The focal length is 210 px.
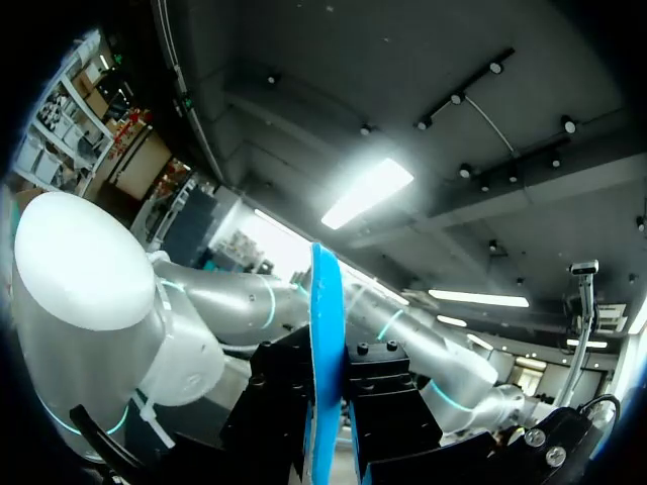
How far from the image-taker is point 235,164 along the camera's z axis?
3.94m

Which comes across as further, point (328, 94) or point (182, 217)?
point (328, 94)

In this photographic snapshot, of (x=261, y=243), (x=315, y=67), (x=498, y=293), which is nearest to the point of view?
(x=315, y=67)

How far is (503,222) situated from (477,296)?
1.70m

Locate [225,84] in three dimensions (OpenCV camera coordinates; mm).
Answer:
(-1467, -2341, 2116)

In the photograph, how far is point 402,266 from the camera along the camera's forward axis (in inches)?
175.37

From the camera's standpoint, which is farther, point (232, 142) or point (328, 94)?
point (232, 142)

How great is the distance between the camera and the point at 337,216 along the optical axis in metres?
3.12

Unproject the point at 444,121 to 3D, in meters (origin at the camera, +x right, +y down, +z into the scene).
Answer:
(1.084, -1.186, 1.534)

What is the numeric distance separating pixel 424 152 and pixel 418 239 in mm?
1632

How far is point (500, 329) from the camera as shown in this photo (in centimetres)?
408.0

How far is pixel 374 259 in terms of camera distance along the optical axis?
184.86 inches

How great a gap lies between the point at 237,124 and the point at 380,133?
2574mm

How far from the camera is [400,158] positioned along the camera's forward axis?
2.28 meters

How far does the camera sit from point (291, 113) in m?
2.32

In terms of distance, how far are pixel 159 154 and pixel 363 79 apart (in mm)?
3952

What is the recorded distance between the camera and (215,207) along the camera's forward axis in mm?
1806
